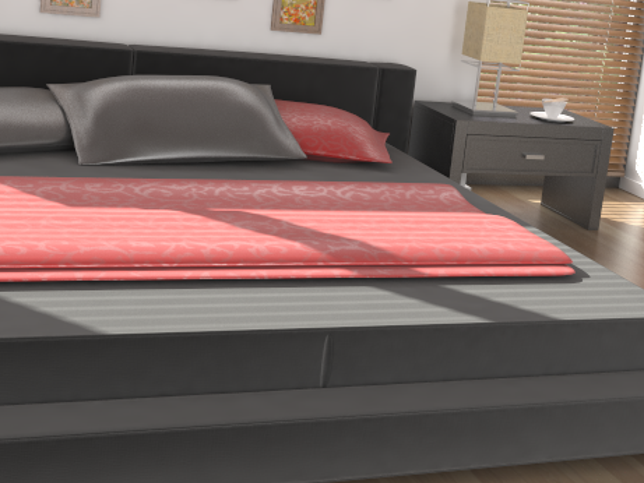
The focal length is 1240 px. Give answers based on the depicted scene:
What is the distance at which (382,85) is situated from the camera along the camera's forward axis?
4.71 m

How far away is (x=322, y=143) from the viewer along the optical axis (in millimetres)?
4092

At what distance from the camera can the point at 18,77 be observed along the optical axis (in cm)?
427

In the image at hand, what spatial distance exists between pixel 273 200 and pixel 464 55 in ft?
5.50

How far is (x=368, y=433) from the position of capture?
2452mm

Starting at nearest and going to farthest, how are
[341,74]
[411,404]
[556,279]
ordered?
[411,404] < [556,279] < [341,74]

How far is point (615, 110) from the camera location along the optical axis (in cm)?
562

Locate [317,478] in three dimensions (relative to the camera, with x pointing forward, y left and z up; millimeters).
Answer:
(2448, 5, -455)

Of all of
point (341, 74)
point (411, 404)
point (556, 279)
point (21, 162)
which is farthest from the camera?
point (341, 74)

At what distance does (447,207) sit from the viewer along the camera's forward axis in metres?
3.56

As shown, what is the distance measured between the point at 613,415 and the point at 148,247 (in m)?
1.08

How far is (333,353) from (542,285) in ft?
2.23

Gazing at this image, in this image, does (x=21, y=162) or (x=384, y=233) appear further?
(x=21, y=162)

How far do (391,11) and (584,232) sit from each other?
1.16 m

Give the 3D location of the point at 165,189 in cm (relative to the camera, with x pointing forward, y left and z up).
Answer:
(340, 41, 14)

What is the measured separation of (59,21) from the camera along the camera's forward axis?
14.6 feet

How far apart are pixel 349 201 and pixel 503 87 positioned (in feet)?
6.94

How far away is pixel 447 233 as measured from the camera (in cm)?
317

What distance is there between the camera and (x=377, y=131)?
4.43m

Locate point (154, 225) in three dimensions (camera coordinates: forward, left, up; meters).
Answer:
(2.97, 0.39, 0.04)

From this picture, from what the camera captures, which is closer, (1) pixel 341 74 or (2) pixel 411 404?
(2) pixel 411 404

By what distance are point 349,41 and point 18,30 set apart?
1219mm

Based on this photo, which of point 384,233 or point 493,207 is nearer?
point 384,233
